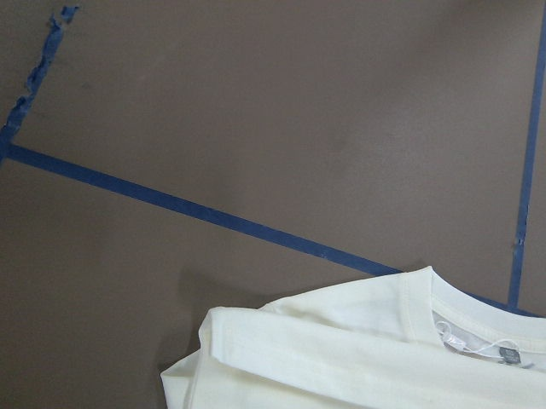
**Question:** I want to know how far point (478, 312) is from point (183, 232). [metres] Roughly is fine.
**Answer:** Looks like 0.24 m.

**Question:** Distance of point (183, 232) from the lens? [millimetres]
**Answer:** It's 276 mm away.

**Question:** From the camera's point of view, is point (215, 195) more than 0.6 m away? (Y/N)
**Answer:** N

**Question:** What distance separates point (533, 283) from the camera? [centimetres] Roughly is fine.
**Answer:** 33 cm from the camera.

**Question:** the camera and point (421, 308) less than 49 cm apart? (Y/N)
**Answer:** Y

